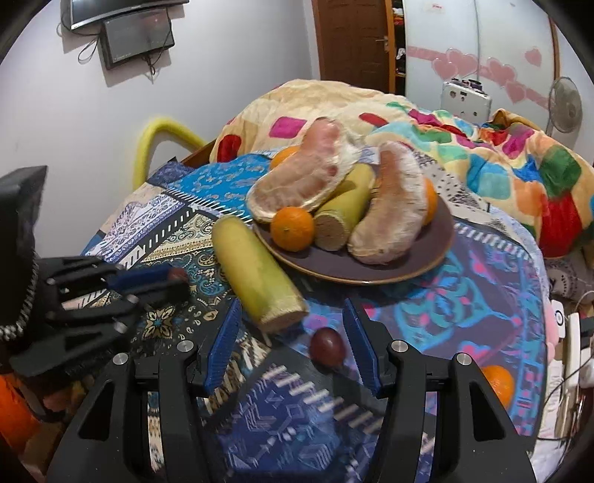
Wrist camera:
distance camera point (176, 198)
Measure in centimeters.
29.9 cm or so.

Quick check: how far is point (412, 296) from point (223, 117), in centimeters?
That's roughly 164.4 cm.

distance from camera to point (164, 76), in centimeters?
The camera is 86.8 cm from point (164, 76).

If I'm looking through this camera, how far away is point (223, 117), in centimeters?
Maybe 138.0 cm.

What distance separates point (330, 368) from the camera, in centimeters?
I'd estimate 12.3 cm.

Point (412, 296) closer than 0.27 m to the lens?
yes

